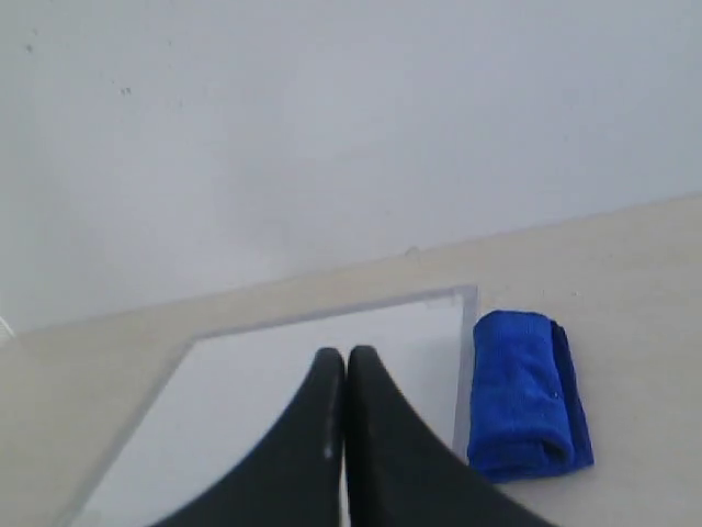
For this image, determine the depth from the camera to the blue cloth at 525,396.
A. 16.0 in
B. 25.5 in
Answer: A
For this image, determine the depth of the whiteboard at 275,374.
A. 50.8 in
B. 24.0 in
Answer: B
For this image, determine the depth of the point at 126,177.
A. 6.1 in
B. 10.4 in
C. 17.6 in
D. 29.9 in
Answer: D
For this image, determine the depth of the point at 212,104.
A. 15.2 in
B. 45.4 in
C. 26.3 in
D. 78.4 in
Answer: C
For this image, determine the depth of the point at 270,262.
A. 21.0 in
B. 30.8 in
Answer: B
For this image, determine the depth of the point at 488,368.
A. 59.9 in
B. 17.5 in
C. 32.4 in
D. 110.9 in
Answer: B
